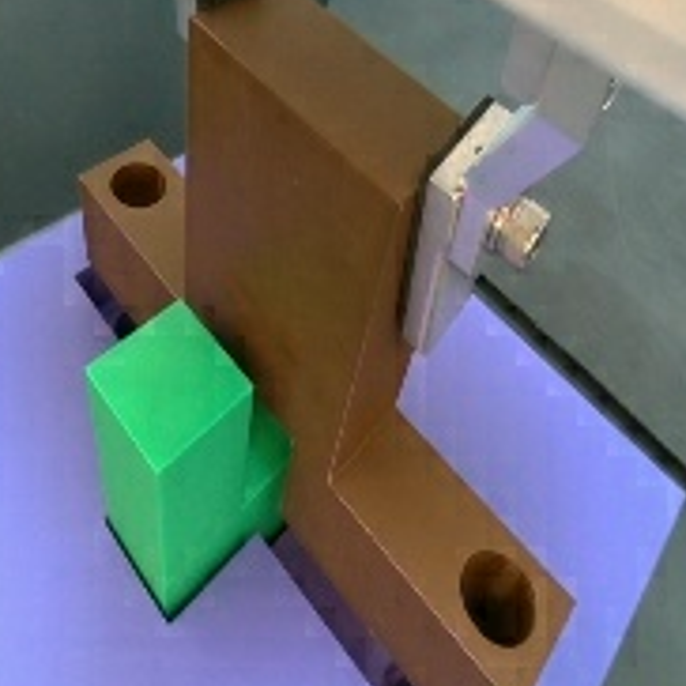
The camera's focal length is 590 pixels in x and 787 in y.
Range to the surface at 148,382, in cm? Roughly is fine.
The depth is 14 centimeters.
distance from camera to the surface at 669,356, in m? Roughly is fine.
It's 0.31 meters away.
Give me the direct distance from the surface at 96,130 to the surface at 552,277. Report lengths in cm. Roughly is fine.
Close to 26 centimeters.
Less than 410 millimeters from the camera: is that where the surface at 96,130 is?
yes
